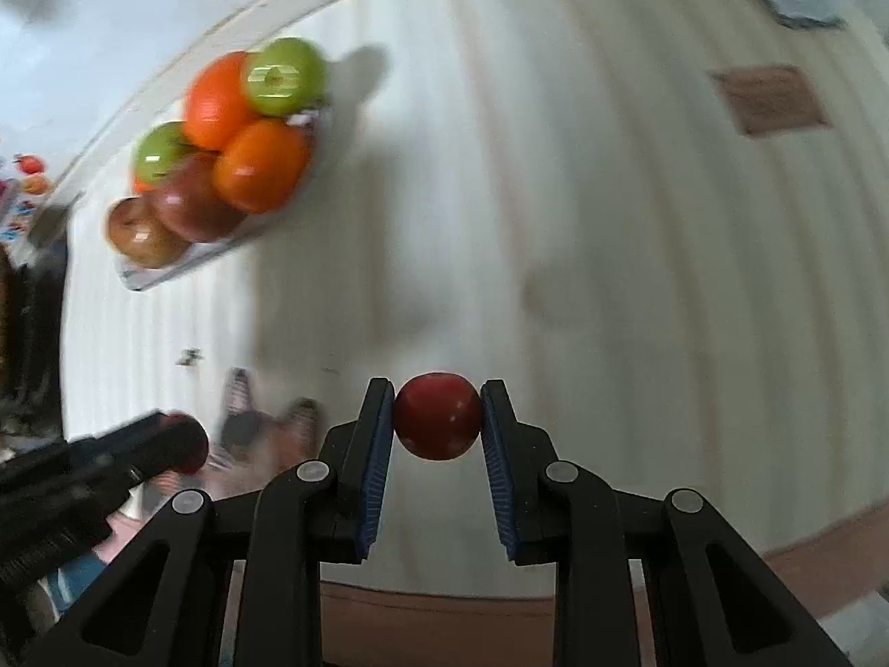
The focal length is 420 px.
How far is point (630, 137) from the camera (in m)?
0.21
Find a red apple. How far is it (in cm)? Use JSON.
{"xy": [436, 410], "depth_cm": 11.0}
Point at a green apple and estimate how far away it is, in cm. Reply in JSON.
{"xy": [286, 72], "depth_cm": 21.5}
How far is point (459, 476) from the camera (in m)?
0.21
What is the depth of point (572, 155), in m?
0.22
